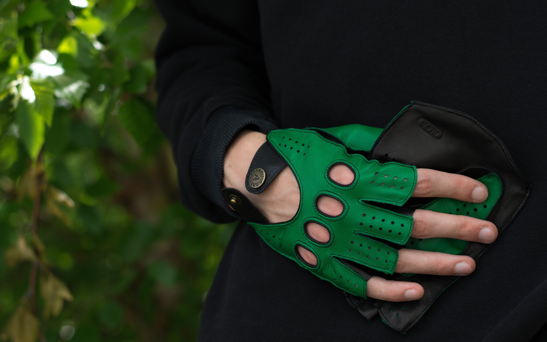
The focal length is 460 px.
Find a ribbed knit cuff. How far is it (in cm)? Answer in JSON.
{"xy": [217, 147], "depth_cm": 32.2}
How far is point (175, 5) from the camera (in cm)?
38.3
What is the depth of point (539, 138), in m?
0.241
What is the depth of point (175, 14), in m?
0.383
